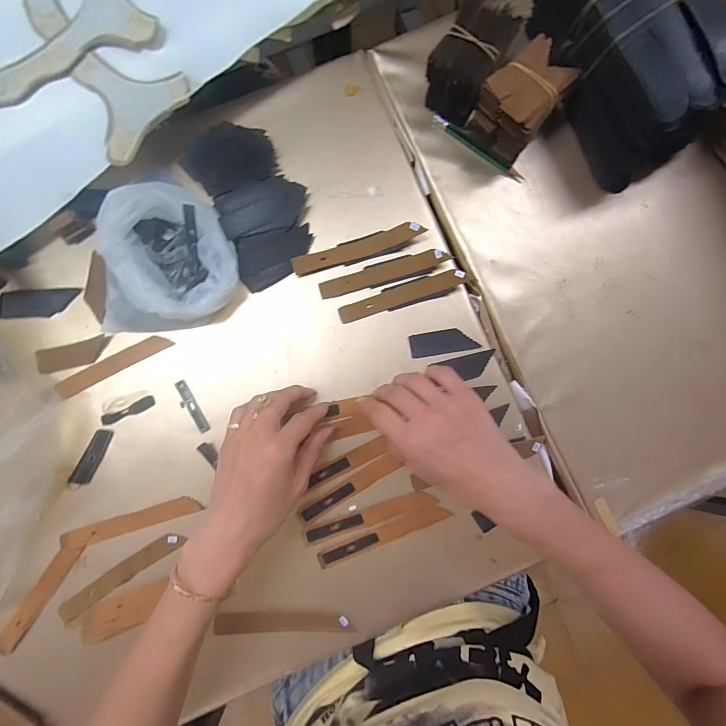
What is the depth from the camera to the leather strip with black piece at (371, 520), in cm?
34.7
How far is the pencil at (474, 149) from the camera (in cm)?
36.1
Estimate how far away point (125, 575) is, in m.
0.340
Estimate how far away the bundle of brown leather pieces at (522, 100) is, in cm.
33.8
